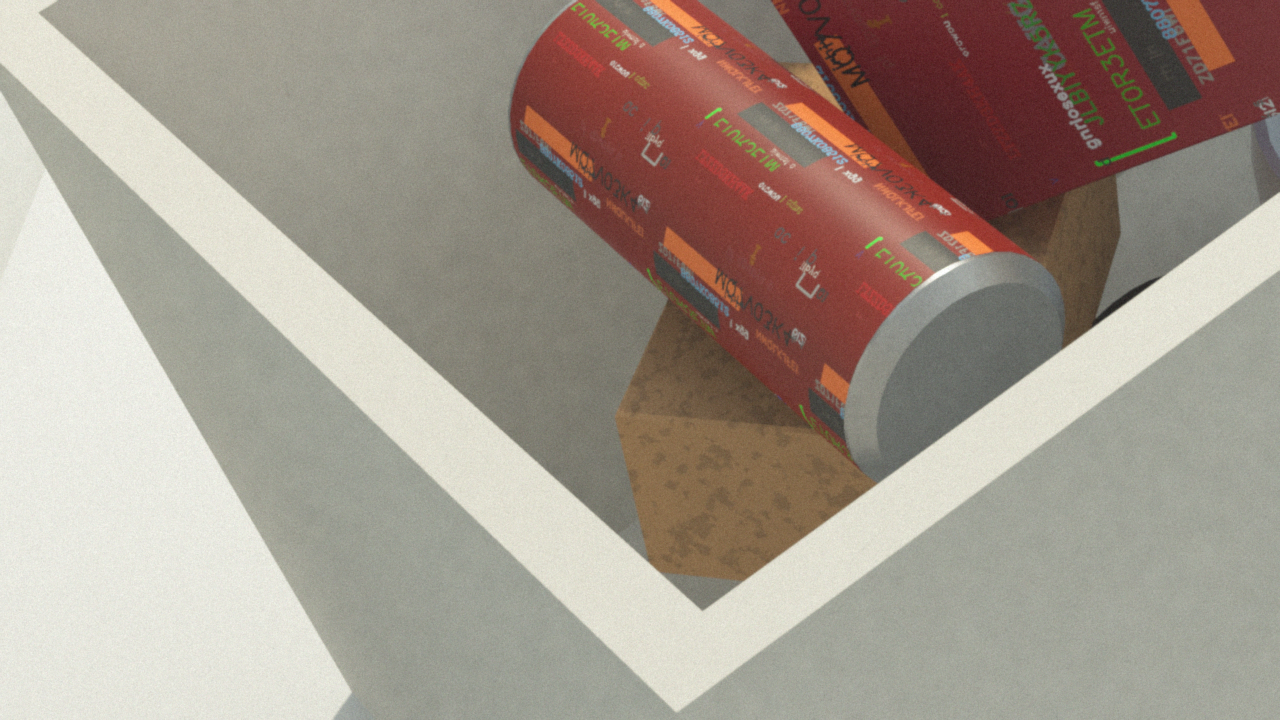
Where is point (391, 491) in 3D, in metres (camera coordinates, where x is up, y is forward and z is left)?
(-0.023, 0.531, 0.044)

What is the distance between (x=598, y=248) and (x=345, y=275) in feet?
0.229

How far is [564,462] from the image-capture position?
30.58 inches

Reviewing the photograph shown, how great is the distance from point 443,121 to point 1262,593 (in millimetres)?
288

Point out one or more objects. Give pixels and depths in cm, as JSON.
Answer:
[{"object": "can", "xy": [781, 225], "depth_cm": 59.1}]

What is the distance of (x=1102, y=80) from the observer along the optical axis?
0.616 metres

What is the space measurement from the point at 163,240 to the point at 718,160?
0.111m

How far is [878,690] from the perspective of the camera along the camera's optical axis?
448 mm

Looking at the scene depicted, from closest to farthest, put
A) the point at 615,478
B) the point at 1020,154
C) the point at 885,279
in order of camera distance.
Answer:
the point at 885,279
the point at 1020,154
the point at 615,478

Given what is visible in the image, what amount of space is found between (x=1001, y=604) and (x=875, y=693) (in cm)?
2.4

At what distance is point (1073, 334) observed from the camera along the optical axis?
0.679 meters

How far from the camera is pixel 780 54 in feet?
2.486

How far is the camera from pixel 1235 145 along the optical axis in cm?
83.0

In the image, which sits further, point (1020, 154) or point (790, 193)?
point (1020, 154)

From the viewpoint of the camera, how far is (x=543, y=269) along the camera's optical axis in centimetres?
74.8

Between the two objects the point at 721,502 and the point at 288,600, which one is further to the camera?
the point at 288,600

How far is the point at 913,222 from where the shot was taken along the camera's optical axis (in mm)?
581

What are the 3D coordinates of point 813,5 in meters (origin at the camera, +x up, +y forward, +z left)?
(0.074, 0.635, -0.036)
